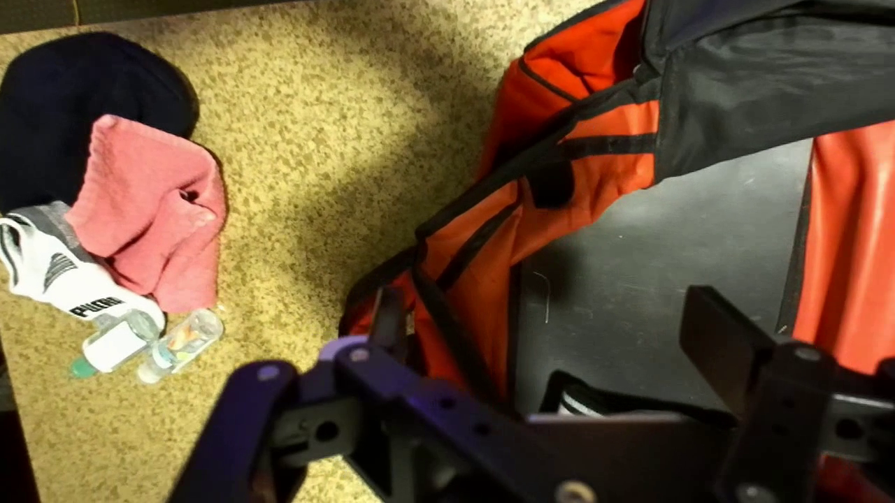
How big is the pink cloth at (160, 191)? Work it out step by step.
True size ≈ 15.2 cm
Edges: (131, 290), (177, 136)
Apparent size = √((177 - 131)² + (290 - 136)²) = 161 px
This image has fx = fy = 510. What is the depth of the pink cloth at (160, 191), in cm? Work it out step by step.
Distance = focal length × true size / apparent size = 510 × 15.2 / 161 = 48.1 cm
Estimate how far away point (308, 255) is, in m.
0.479
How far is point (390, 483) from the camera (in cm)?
10.2
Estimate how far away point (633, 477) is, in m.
0.083
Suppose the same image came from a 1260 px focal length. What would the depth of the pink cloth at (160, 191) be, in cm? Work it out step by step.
Distance = focal length × true size / apparent size = 1260 × 15.2 / 161 = 119.0 cm
